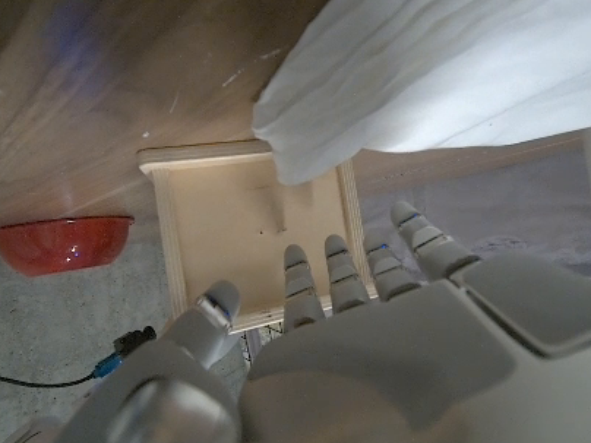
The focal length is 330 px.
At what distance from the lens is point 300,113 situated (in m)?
0.13

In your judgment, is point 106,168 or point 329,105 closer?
point 329,105

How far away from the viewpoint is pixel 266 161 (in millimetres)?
236

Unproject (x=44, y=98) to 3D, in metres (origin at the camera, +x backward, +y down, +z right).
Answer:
(-0.128, -0.043, -0.094)

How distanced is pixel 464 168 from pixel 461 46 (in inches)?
20.68

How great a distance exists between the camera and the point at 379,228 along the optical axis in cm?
79.8

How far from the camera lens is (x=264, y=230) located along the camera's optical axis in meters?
0.24

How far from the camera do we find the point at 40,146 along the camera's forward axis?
0.17 m

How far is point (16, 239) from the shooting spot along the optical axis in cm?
39.2

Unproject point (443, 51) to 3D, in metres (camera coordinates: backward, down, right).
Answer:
(-0.099, -0.048, 0.046)

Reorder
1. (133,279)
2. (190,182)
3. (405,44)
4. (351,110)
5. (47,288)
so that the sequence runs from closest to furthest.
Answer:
1. (405,44)
2. (351,110)
3. (190,182)
4. (47,288)
5. (133,279)

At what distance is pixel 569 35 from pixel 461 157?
1.100 feet

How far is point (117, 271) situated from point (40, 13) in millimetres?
1050

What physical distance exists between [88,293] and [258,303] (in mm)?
911

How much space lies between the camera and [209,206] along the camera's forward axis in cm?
22.7

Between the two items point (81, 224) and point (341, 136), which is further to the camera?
point (81, 224)

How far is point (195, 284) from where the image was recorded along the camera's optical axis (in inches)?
8.74

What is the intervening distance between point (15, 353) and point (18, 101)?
3.093 ft

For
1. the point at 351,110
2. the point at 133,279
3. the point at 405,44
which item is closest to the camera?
the point at 405,44

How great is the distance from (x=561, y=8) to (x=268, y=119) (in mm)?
106

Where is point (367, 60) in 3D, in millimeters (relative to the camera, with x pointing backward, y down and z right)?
(-103, -47, 23)

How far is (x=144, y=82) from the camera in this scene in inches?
5.06

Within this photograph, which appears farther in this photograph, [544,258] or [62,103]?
[544,258]
